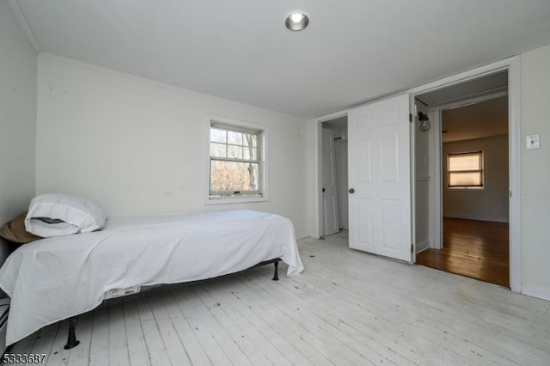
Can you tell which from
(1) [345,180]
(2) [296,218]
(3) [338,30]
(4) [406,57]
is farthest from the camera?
(1) [345,180]

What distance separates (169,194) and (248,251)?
1.36 meters

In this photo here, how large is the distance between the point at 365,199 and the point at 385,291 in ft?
5.09

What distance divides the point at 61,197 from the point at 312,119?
398cm

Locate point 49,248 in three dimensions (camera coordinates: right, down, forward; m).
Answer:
(-1.48, 0.43, 1.44)

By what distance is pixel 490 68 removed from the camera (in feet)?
7.89

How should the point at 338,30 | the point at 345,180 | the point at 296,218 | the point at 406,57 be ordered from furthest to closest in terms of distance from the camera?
the point at 345,180, the point at 296,218, the point at 406,57, the point at 338,30

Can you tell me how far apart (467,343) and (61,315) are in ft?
9.06

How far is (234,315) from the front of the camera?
187 cm

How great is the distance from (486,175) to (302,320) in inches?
315

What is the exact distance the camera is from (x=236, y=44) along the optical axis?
2.06m

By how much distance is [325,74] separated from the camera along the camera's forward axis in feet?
8.58

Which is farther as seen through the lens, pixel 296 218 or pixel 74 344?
pixel 296 218

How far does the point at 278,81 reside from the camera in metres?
2.80

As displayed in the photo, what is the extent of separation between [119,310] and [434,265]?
145 inches

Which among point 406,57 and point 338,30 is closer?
point 338,30

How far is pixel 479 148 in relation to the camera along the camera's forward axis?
680 centimetres

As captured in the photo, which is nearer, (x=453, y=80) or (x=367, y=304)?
(x=367, y=304)

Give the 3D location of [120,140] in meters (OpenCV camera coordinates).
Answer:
(-1.80, -0.50, 2.56)

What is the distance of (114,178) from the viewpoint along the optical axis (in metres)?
2.52

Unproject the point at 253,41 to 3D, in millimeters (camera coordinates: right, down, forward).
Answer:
(-202, -1304, 2027)

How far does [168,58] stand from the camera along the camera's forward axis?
2.29 m

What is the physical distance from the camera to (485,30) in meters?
1.88
